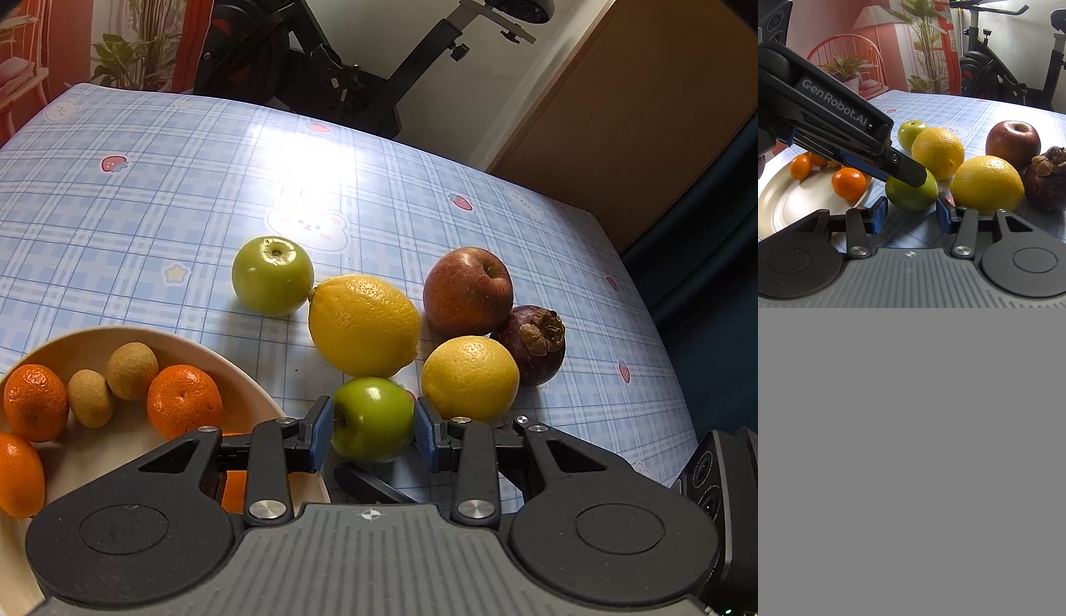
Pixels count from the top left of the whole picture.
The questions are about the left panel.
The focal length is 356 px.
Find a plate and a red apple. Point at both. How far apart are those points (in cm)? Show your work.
Plate: at (247, 394), depth ≈ 15.8 cm
Red apple: at (467, 290), depth ≈ 21.4 cm
Difference across the image ≈ 12.9 cm
Depth difference = 21.4 − 15.8 = 5.6 cm
Straight-line distance = √(difference across the image² + depth difference²) = √(12.9² + 5.6²) = 14.1 cm
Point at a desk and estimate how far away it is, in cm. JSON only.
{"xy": [142, 227], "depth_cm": 20.7}
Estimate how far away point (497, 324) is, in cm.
22.5
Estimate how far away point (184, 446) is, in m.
0.083
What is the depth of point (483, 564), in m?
0.046
